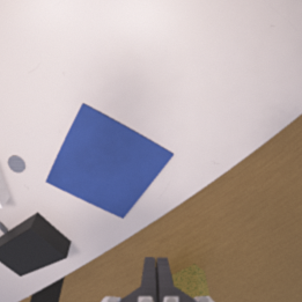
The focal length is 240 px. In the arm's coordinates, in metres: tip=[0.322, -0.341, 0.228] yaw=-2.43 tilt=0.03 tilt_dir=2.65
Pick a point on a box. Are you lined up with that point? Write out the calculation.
Box: at (30, 245)
Spot straight below the gripper: (147, 147)
Error right in the image: about -0.158 m
Error up in the image: about -0.132 m
Image right, in the arm's axes = (cos(yaw), sin(yaw)) = (cos(-2.43), sin(-2.43)) = (-0.757, -0.653)
Image up, in the arm's axes = (-sin(yaw), cos(yaw)) = (0.653, -0.757)
Move = error right * image right + error up * image up = -0.158 * (-0.757, -0.653) + (-0.132) * (0.653, -0.757) = (0.033, 0.203) m
Goal = tip + move = (0.322, -0.341) + (0.033, 0.203) = (0.355, -0.138) m
Length of the move = sqrt(0.033^2 + 0.203^2) = 0.206 m
Lined up (within 0.02 m)? 0.206 >= 0.02, so no
